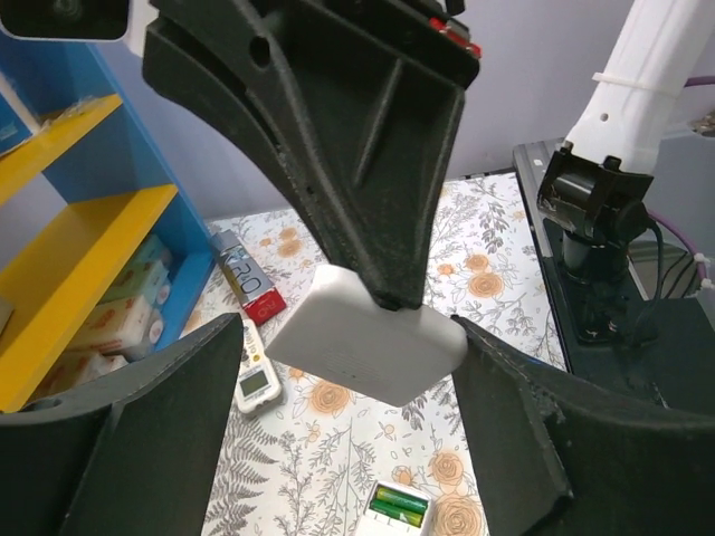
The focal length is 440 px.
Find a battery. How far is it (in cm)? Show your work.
Pixel: (398, 499)
Edge pixels: (377, 491), (425, 509)
Apparent span = sqrt((425 - 377)^2 + (509 - 491)^2) = 51 px
True span: about 4.2 cm
Distance = focal length * true span / apparent span = 440 * 4.2 / 51 = 36.2 cm
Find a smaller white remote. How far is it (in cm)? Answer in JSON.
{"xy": [259, 390], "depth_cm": 46.5}
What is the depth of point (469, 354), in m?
0.119
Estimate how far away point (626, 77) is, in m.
0.349
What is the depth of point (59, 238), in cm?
59.3
